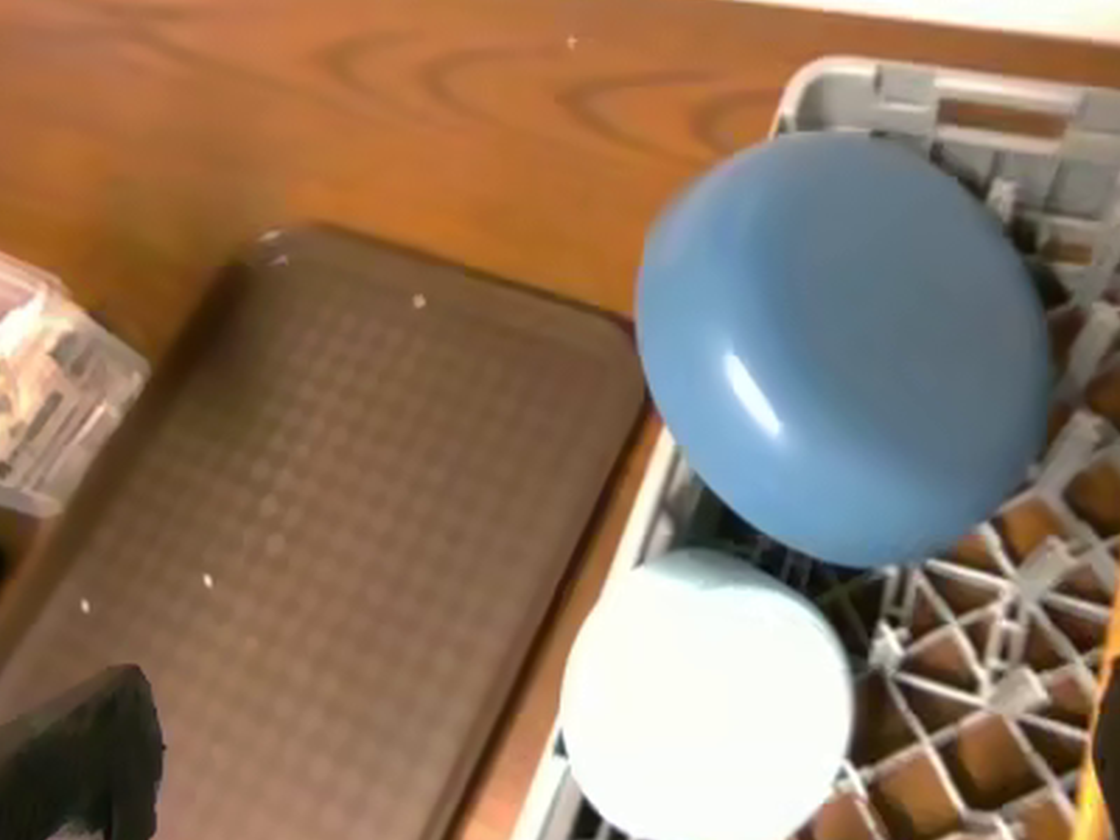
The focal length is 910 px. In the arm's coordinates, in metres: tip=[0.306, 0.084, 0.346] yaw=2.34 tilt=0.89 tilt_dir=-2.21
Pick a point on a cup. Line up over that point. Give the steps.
Cup: pixel (707, 701)
Where the gripper would land: (784, 809)
Offset right in the image: about -0.024 m
Offset up in the image: about 0.036 m
Image right, in the arm's axes = (cos(yaw), sin(yaw)) = (cos(2.34), sin(2.34)) = (-0.696, 0.718)
Image up, in the arm's axes = (-sin(yaw), cos(yaw)) = (-0.718, -0.696)
Move = offset right * image right + offset up * image up = -0.024 * (-0.696, 0.718) + 0.036 * (-0.718, -0.696) = (-0.009, -0.042) m
Goal = tip + move = (0.306, 0.084) + (-0.009, -0.042) = (0.297, 0.042) m
Distance to move = sqrt((-0.009)^2 + (-0.042)^2) = 0.043 m
Lined up before the move (within 0.02 m)? 0.043 >= 0.02, so no
